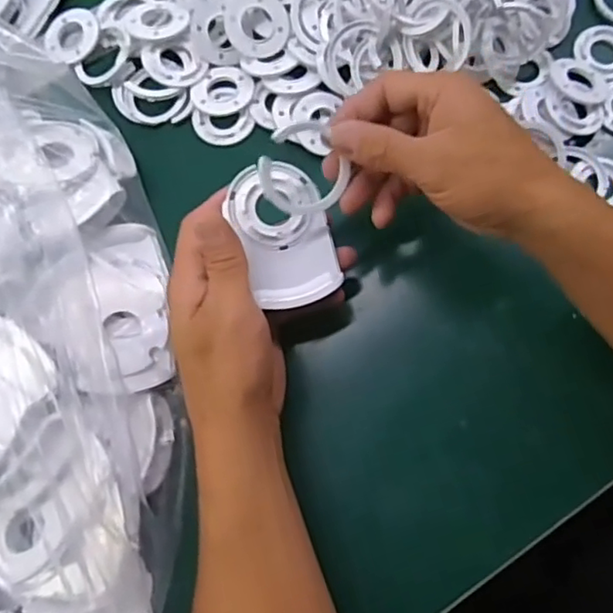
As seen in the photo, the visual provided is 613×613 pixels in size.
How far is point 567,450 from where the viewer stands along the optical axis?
351 mm

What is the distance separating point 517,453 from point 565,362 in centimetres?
6.4

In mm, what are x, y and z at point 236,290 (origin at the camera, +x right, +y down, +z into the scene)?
(-34, -9, 323)

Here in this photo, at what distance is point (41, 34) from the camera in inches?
18.46

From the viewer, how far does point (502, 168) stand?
284mm

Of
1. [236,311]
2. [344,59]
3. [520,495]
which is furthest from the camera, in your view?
[344,59]

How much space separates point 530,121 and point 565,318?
141 mm

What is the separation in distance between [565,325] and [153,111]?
32.2cm

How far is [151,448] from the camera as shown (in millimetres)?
370

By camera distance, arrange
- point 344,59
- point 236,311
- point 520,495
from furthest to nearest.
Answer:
point 344,59 > point 520,495 > point 236,311

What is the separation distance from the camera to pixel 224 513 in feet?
1.058

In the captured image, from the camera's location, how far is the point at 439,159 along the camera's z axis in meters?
0.293

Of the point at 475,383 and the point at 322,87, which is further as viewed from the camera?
the point at 322,87

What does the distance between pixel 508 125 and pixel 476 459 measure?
0.660 feet

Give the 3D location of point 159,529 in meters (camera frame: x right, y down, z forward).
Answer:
(-0.083, 0.131, 0.378)

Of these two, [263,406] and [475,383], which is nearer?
[263,406]

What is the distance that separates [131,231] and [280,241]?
10.8 centimetres

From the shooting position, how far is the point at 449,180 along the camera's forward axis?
0.294m

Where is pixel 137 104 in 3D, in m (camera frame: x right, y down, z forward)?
(-0.116, -0.144, 0.442)

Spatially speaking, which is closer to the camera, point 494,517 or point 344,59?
point 494,517

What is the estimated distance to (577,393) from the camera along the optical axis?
1.158 feet

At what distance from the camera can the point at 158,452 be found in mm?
377

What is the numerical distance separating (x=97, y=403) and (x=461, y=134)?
24.7cm
